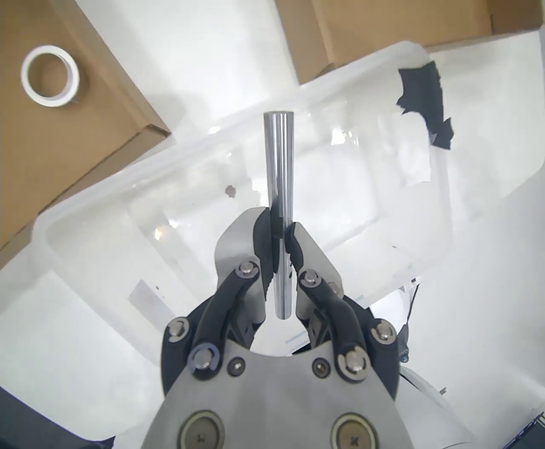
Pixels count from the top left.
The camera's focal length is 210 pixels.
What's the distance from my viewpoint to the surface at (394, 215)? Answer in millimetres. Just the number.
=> 296
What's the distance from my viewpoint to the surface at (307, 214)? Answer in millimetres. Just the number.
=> 263
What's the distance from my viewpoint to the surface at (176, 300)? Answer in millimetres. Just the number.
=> 230
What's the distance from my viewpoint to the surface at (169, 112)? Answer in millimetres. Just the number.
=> 198
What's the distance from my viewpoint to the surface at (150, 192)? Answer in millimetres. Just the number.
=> 210
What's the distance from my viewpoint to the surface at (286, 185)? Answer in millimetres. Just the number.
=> 117
